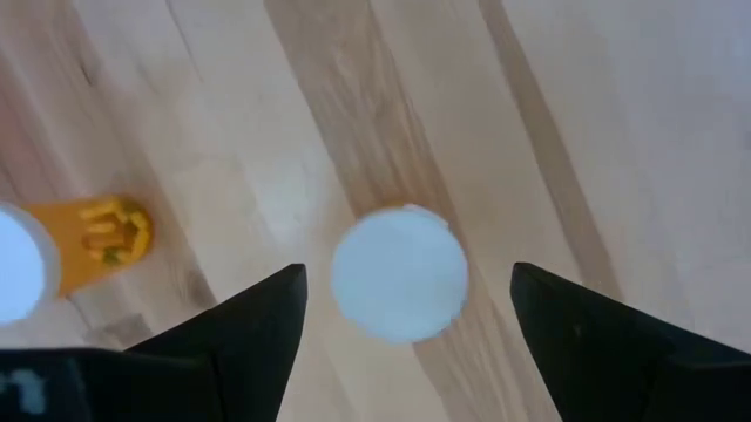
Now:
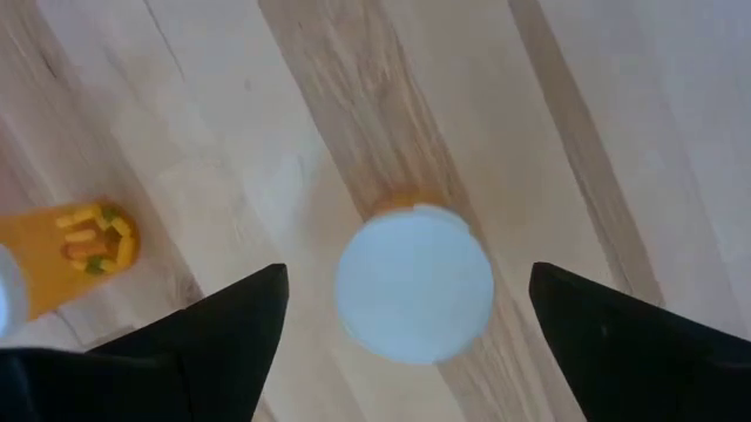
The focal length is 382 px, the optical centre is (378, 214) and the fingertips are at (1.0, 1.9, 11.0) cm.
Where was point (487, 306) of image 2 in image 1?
[460, 296]
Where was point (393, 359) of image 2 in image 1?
[378, 336]
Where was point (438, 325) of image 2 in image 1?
[418, 307]
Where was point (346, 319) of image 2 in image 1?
[342, 300]
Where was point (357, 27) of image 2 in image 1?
[361, 52]
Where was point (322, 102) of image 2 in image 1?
[327, 117]
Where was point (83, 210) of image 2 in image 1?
[105, 203]
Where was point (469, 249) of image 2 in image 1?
[447, 243]
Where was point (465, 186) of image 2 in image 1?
[450, 195]
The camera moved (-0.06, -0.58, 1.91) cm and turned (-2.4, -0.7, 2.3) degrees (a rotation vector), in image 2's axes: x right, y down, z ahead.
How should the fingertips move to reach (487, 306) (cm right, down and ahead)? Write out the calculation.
Same point in image 1: (460, 296)
Lens distortion: small
With the camera's turn undone = (460, 296) rotated by (2.4, 0.7, -2.3) degrees = (467, 276)
Shift in y = 276 - 306 = -30 px
Pixels from centre = 276 - 214 = 62 px
Depth = (focal length * move down - pixels from centre * move ahead) / shift = (382 * (-0.58) - 62 * 1.91) / (-30) = (-221.56 - 118.42) / (-30) = -339.98 / (-30) = 11.3 cm
Right of the camera = (x - centre x) * depth / focal length = (487 - 378) * 11.3 / 382 = 3.2 cm
Down from the camera = (y - centre y) * depth / focal length = (306 - 214) * 11.3 / 382 = 2.7 cm
Offset = (right, down, depth) - fingertips = (3.2, 2.7, 11.3) - (1.0, 1.9, 11.0) = (2.2, 0.8, 0.3) cm
If I closed now, would that point be between the fingertips? maybe
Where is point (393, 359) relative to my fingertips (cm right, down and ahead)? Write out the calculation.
Same point in image 1: (378, 336)
Lens distortion: small
With the camera's turn undone = (378, 336) rotated by (2.4, 0.7, -2.3) degrees = (387, 318)
Shift in y = 318 - 359 = -41 px
Pixels from centre = 318 - 214 = 104 px
Depth = (focal length * move down - pixels from centre * move ahead) / shift = (382 * (-0.58) - 104 * 1.91) / (-41) = (-221.56 - 198.64) / (-41) = -420.2 / (-41) = 10.2 cm
Right of the camera = (x - centre x) * depth / focal length = (393 - 378) * 10.2 / 382 = 0.4 cm
Down from the camera = (y - centre y) * depth / focal length = (359 - 214) * 10.2 / 382 = 3.9 cm
Offset = (right, down, depth) - fingertips = (0.4, 3.9, 10.2) - (1.0, 1.9, 11.0) = (-0.6, 2.0, -0.8) cm
If I closed now, would that point be between the fingertips? maybe
